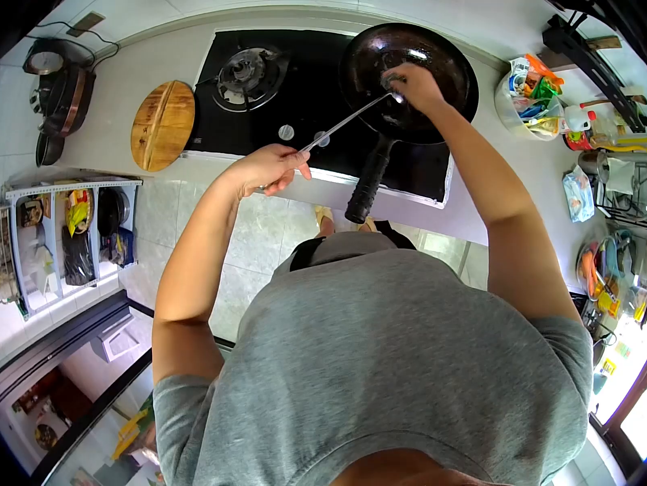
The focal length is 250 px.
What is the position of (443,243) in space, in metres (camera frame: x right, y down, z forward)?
(0.715, 0.004, 1.357)

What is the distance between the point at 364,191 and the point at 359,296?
23.5cm

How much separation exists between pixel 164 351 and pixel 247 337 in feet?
0.444

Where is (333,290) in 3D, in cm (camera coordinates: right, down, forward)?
(0.9, 4.5, 23.3)

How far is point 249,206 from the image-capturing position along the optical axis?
140.3cm

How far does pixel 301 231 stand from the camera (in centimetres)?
145.4

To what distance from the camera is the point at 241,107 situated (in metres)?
0.568

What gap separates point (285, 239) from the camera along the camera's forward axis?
1468mm

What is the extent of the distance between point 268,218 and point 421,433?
141.0 centimetres

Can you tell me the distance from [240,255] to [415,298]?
1402 millimetres

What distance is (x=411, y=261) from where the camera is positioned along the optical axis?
243mm

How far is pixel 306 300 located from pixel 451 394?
153 millimetres

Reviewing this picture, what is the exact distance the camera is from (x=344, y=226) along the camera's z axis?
4.802 feet

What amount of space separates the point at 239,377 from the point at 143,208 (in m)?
1.857

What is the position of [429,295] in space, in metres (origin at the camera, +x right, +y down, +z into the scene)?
(0.094, 0.047, 0.204)

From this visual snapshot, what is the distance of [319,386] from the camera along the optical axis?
6.52 inches

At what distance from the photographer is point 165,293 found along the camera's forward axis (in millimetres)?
278

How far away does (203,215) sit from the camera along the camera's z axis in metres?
0.285
